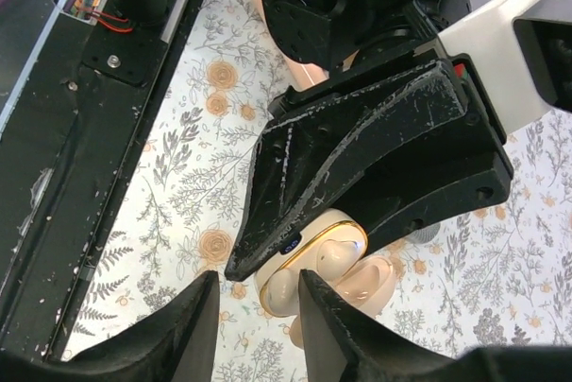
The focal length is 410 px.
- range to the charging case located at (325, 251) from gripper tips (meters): 0.034
